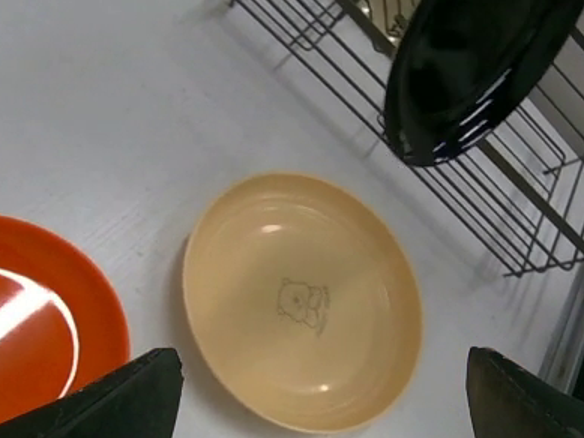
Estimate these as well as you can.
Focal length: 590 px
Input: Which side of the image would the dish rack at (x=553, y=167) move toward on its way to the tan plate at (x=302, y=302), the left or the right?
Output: Left
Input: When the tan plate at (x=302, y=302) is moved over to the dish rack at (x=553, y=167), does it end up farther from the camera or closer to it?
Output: Farther
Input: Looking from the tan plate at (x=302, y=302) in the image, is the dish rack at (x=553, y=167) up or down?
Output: Up
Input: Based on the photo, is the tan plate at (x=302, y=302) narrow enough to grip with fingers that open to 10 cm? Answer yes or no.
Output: No
